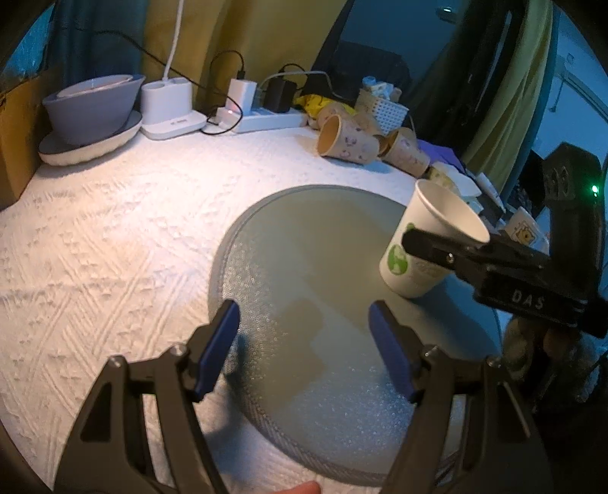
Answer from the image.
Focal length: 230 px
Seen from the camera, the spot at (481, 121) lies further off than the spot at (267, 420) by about 639 millimeters.
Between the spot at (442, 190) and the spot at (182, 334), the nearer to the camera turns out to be the spot at (182, 334).
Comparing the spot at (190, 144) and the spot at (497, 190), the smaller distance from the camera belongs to the spot at (190, 144).
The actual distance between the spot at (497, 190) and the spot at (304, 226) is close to 1192 millimeters.
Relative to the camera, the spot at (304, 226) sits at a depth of 210 millimeters.
